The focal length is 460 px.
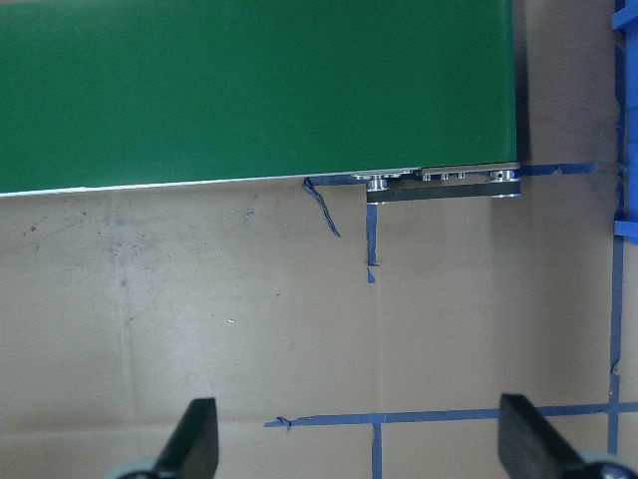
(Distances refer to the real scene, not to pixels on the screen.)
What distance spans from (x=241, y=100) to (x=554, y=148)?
0.970 feet

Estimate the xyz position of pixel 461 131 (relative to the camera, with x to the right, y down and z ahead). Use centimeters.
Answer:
(11.2, -8.7, 37.1)

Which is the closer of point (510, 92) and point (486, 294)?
point (510, 92)

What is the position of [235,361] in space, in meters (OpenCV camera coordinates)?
(-0.086, 0.122, 0.465)

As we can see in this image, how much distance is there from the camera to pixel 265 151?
374 mm

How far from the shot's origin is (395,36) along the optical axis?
366 millimetres

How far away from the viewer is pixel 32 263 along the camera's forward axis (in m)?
0.458

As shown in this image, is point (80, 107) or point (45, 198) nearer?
point (80, 107)

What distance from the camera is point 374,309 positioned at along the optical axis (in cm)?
45.9

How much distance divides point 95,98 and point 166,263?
164 millimetres

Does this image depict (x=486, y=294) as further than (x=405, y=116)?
Yes

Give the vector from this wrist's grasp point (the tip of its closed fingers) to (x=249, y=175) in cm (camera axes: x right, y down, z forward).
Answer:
(-6.9, -11.0, 21.5)

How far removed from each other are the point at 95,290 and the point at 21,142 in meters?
0.156

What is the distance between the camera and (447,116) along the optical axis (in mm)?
371

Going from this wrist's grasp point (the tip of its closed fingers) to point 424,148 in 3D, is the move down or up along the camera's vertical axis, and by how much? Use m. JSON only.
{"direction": "up", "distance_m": 0.131}

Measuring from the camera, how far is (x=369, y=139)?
14.66 inches

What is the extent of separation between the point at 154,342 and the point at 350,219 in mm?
232

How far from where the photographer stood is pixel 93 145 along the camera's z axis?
37.6 centimetres

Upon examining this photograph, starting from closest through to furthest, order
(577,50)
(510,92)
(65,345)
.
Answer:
(510,92) → (577,50) → (65,345)

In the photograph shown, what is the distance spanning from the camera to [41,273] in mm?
459

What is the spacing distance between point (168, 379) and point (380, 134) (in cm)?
31.7

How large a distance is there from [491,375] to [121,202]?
40.4 cm

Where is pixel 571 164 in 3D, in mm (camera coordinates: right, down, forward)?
(240, -72, 443)

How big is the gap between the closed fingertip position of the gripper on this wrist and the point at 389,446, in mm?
351

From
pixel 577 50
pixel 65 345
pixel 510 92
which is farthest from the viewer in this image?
pixel 65 345

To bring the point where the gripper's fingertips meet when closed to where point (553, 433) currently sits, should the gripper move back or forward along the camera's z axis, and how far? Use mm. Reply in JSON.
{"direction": "back", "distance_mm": 41}

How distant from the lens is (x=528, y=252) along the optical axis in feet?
1.481
